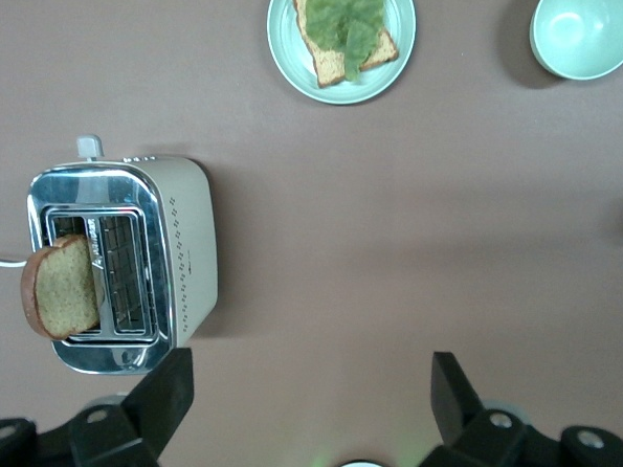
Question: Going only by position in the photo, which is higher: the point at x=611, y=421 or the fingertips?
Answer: the fingertips

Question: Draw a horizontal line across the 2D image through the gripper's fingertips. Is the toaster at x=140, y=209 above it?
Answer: yes

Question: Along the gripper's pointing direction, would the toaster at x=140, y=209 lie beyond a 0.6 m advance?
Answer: no

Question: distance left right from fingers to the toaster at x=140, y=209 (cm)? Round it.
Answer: left 20 cm

